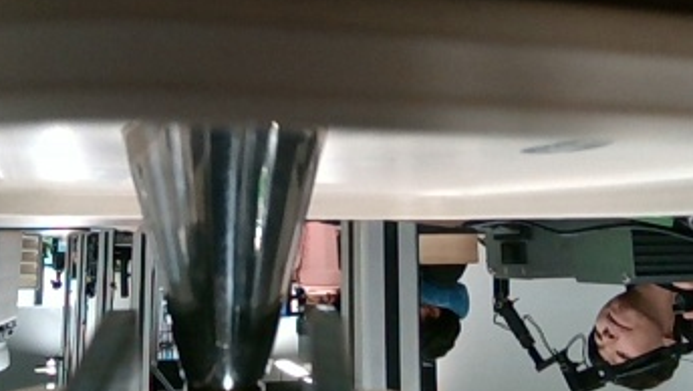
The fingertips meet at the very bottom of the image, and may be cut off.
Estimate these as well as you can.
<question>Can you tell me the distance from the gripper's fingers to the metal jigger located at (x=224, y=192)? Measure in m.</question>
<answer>About 0.069 metres straight-line.</answer>
